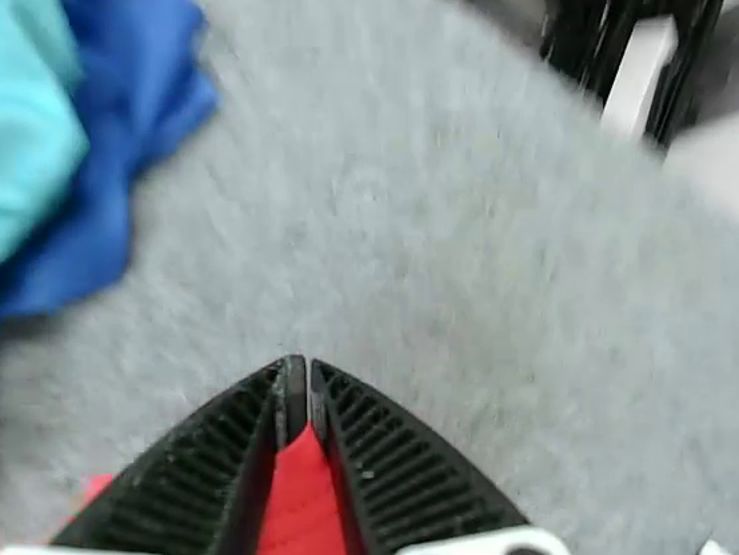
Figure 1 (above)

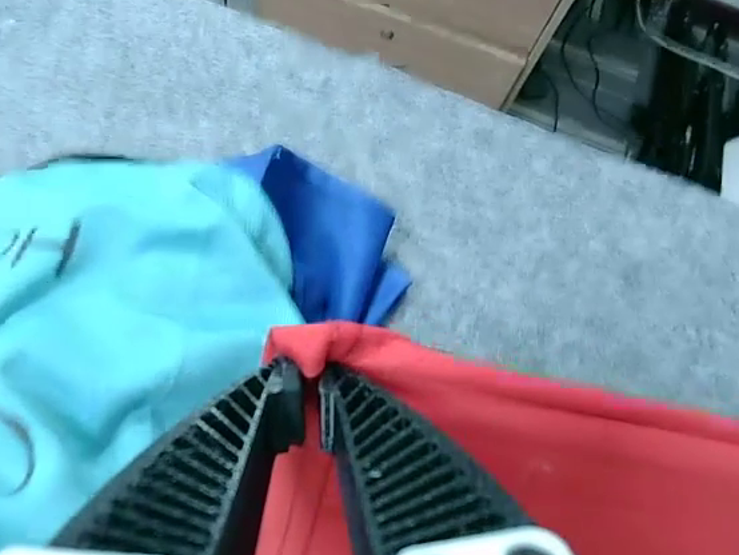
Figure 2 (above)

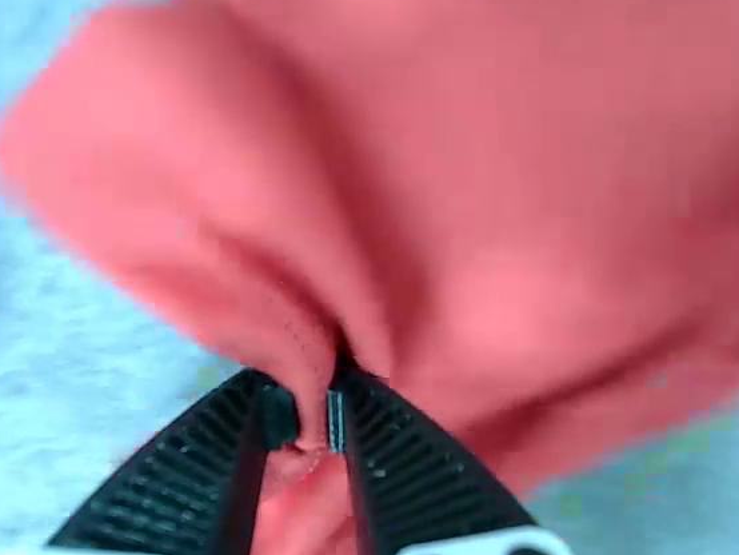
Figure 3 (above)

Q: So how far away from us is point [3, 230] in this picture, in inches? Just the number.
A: 6.0
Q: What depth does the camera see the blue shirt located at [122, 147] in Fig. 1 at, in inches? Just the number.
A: 10.4
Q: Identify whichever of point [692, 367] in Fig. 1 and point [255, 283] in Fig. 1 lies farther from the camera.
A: point [692, 367] in Fig. 1
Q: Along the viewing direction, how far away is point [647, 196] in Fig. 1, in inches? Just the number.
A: 14.9
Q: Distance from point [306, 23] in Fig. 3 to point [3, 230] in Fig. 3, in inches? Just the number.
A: 3.7
